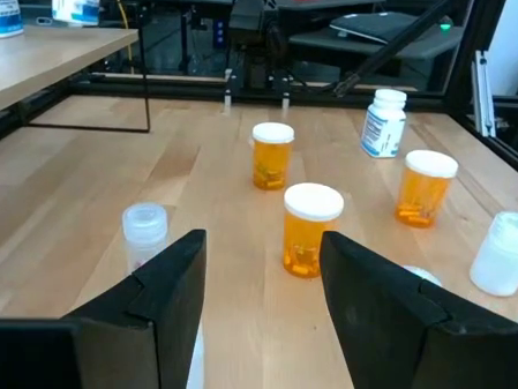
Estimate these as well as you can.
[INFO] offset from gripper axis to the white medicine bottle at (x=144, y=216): Left 7.4 cm, down 5.9 cm
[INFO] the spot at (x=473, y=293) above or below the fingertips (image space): Below
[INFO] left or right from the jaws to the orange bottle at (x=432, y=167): Right
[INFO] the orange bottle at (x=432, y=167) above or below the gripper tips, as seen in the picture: Above
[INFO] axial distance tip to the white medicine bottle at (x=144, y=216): 15.1 cm
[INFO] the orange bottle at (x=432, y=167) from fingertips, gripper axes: Right 17.5 cm, down 4.7 cm, forward 23.3 cm
